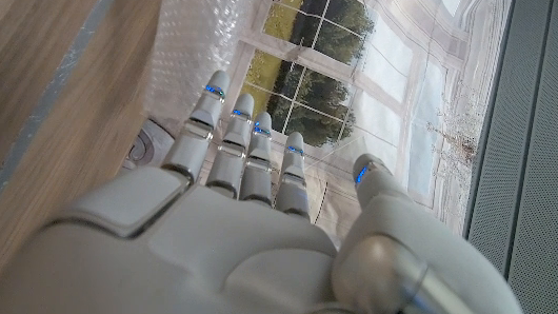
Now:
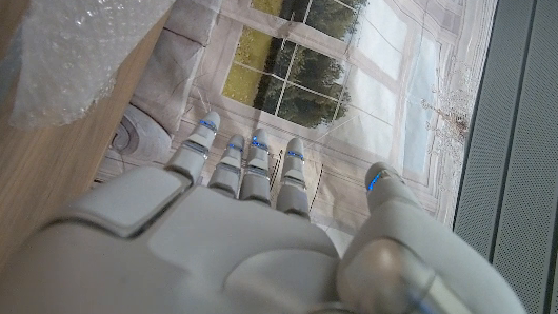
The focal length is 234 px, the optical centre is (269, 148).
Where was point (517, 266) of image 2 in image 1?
[532, 297]
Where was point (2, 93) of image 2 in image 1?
[46, 111]
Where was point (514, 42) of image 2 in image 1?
[526, 67]
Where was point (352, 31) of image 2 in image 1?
[358, 56]
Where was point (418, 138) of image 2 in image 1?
[423, 160]
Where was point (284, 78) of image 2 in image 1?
[292, 98]
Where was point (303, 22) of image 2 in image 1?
[311, 47]
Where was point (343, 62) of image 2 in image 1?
[349, 85]
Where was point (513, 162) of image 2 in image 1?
[526, 188]
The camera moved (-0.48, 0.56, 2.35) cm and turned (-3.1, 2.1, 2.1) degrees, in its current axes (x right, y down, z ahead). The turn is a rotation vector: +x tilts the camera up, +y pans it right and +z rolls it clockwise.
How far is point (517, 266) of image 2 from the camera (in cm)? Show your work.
Match in image 1: (532, 297)
Lens distortion: small, but non-square pixels can throw off triangulation
Depth by eye ~ 111.4 cm
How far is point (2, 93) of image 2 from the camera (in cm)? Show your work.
Match in image 1: (46, 111)
Lens distortion: small
Without the rotation = (46, 111) rotated by (3.1, -2.1, -2.1) degrees = (25, 105)
Shift in x = 25 - 2 = 23 px
Pixels from centre = 25 - 269 = -244 px
Depth = (focal length * move right - pixels from centre * move ahead) / shift = (234 * (-0.48) - (-244) * 2.35) / 23 = (-112.32 - (-573.4)) / 23 = 461.08 / 23 = 20.0 cm
